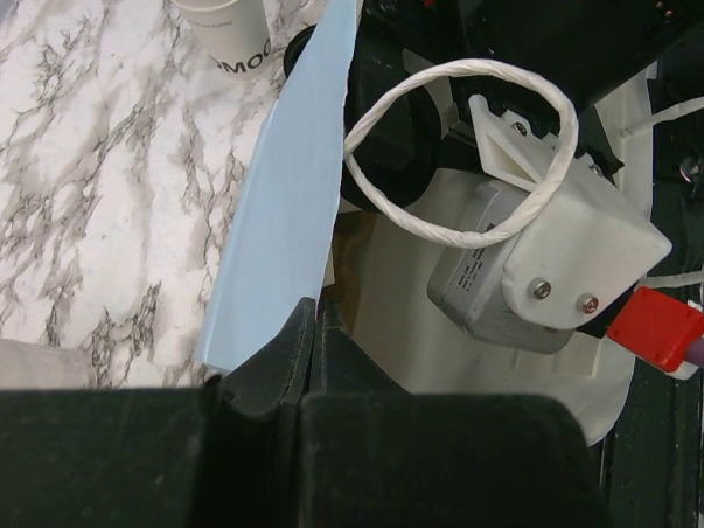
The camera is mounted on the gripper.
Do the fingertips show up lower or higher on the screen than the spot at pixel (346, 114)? lower
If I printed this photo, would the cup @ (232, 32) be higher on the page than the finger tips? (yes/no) yes
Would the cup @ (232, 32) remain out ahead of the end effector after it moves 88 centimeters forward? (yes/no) no
